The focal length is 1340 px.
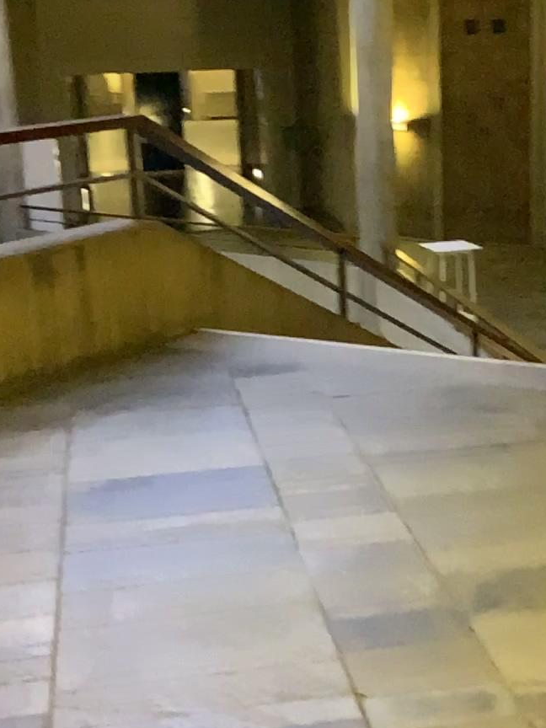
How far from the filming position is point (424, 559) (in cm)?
336

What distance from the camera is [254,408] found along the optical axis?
15.5 feet

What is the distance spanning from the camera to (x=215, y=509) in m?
3.79

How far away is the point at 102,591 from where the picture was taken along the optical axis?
10.8 feet

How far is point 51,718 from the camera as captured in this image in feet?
8.81
